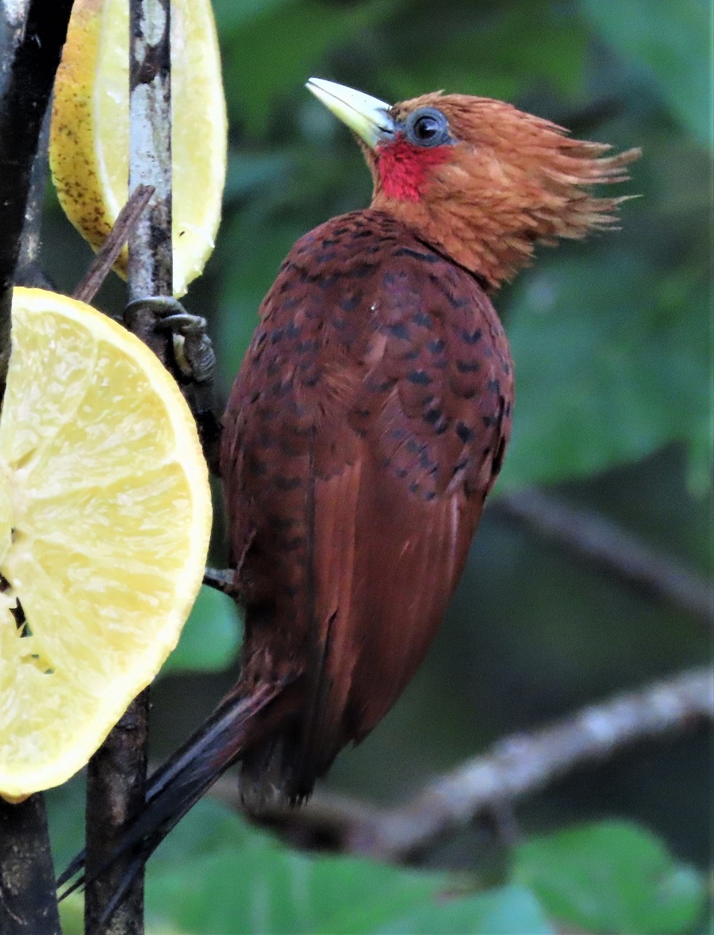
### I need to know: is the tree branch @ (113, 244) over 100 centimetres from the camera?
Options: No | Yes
No

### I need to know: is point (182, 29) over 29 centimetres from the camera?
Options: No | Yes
Yes

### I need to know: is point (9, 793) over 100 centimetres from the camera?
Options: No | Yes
No

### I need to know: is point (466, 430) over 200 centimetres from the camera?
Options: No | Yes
No

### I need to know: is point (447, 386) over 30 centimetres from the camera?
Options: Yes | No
Yes

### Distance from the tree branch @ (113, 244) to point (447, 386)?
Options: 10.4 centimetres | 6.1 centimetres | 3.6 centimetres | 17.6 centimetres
17.6 centimetres

